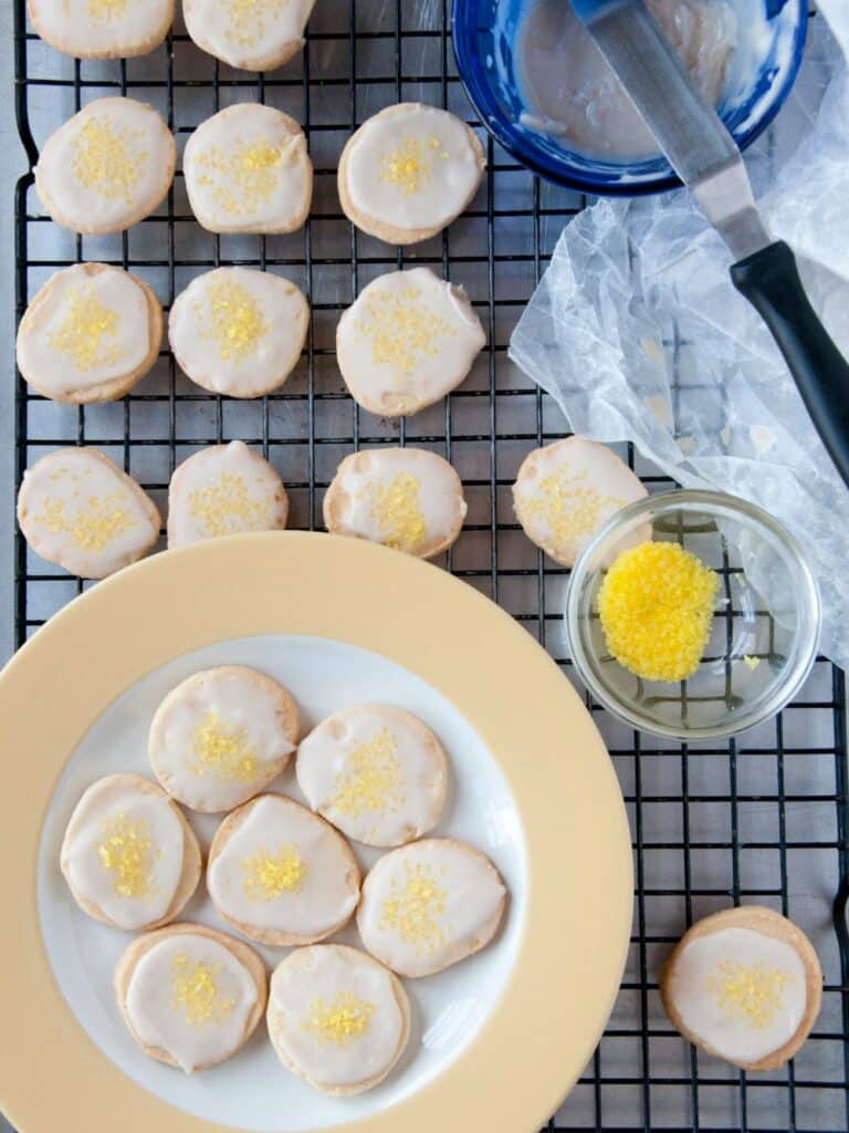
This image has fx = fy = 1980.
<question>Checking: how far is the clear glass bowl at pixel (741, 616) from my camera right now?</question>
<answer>63.0 centimetres</answer>
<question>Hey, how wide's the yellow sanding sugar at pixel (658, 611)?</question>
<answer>3.5 centimetres</answer>
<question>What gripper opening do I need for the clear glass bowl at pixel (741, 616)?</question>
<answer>8.0 centimetres</answer>
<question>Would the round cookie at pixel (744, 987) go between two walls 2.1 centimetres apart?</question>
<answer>no</answer>
